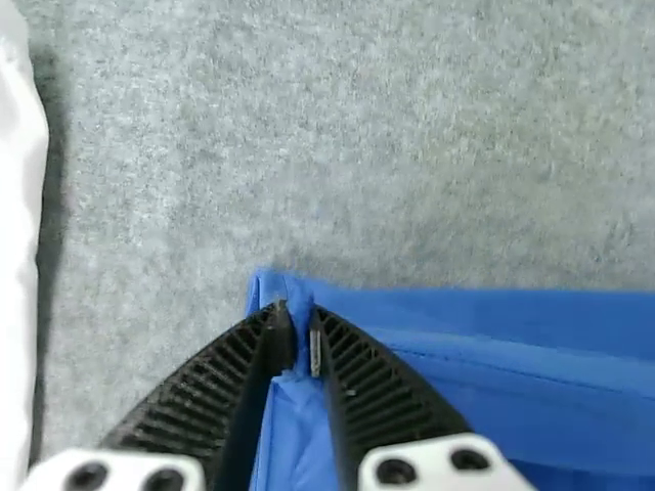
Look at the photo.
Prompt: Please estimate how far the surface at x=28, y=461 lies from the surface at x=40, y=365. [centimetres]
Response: 4.8 cm

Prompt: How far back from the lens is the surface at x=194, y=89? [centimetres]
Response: 24.9 cm

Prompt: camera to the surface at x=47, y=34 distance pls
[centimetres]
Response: 25.1 cm

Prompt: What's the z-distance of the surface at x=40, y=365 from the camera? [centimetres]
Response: 23.7 cm

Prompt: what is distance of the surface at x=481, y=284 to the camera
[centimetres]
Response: 24.2 cm

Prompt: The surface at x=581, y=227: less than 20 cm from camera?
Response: no

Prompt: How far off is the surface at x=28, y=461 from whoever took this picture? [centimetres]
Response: 23.2 cm

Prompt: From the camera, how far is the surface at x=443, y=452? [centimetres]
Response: 7.4 cm

